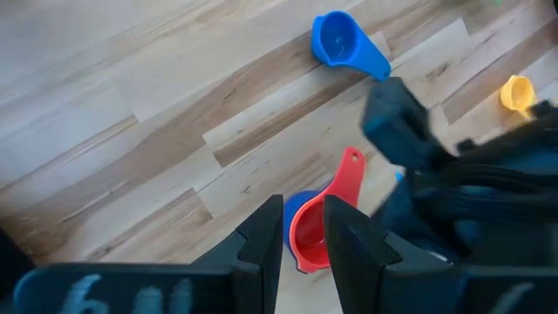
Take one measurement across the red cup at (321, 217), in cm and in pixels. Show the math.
Actual span: about 14.9 cm
Opposite edges: (298, 268), (354, 148)
Span in the image = sqrt((354 - 298)^2 + (268 - 148)^2) = 132 px
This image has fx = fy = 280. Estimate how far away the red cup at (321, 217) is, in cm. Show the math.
Depth = focal length * actual span / span in the image = 280 * 14.9 / 132 = 31.6 cm
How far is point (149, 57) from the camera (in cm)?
30.1
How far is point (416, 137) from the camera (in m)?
0.142
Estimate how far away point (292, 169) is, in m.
0.358
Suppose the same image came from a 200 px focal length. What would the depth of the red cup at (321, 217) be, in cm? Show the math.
Depth = focal length * actual span / span in the image = 200 * 14.9 / 132 = 22.6 cm
